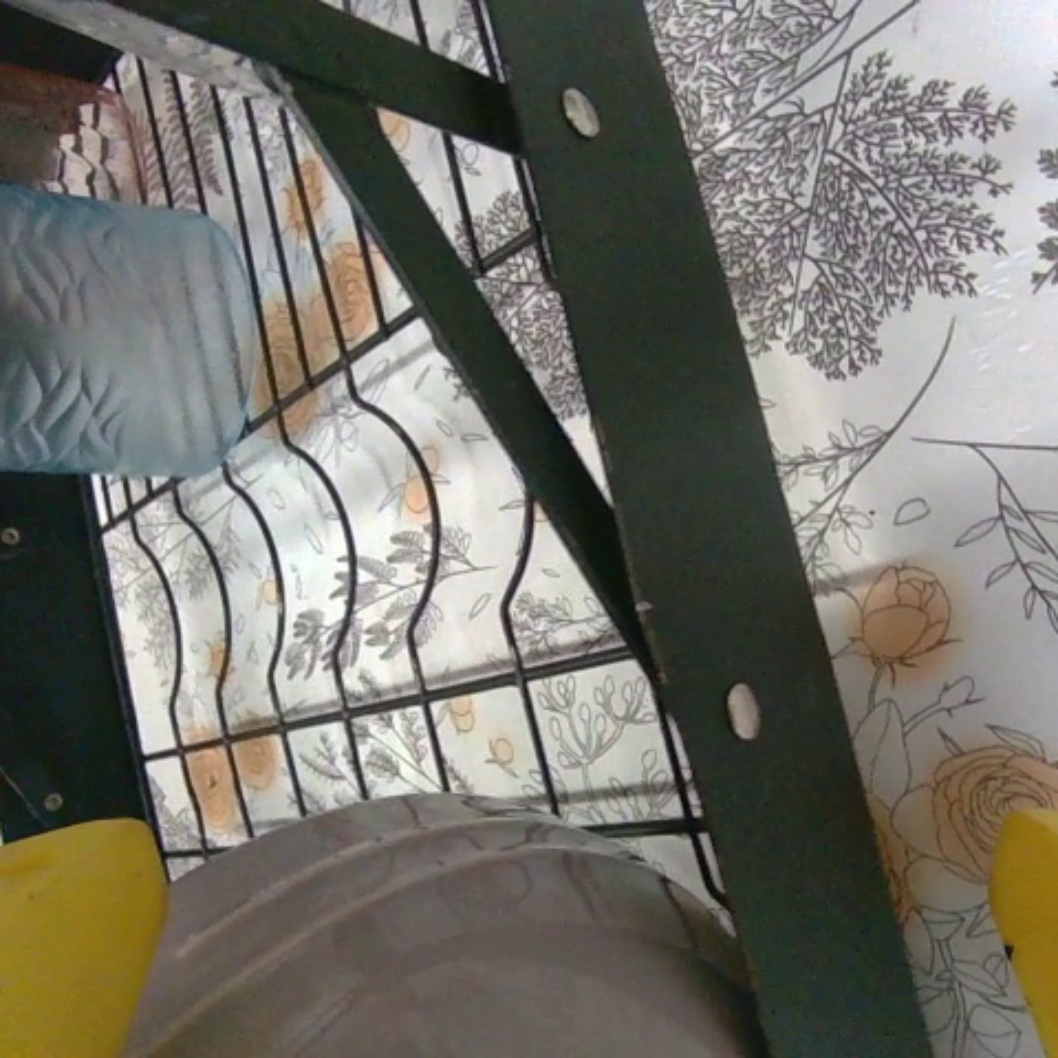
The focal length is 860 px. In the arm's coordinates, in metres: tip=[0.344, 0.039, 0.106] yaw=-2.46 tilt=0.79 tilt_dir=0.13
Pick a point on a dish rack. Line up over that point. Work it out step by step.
Dish rack: at (684, 552)
Where the gripper would land: (894, 687)
Error right in the image ≈ -0.004 m
Error up in the image ≈ 0.032 m
Image right, in the arm's axes = (cos(yaw), sin(yaw)) = (cos(-2.46), sin(-2.46)) = (-0.777, -0.630)
Image up, in the arm's axes = (-sin(yaw), cos(yaw)) = (0.630, -0.777)
Move = error right × image right + error up × image up = -0.004 × (-0.777, -0.630) + 0.032 × (0.630, -0.777) = (0.023, -0.022) m
Goal = tip + move = (0.344, 0.039) + (0.023, -0.022) = (0.367, 0.017) m
Length of the move = √(0.023² + (-0.022)²) = 0.032 m
Lined up before the move (within 0.02 m)? 0.032 ≥ 0.02, so no
